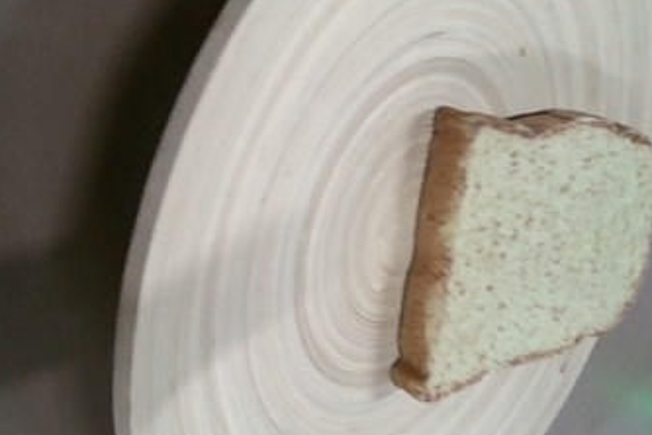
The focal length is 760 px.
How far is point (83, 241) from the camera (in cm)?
20.6
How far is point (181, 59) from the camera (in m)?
0.21
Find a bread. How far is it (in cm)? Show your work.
Position in the image: (539, 202)
Edge pixels: (512, 363), (554, 112)
Span in pixels = √((554 - 512)² + (363 - 112)²) = 254 px
Actual span ≈ 11.0 cm
Depth = focal length · actual span / span in pixels = 760 · 11.0 / 254 = 32.9 cm
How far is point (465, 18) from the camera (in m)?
0.27
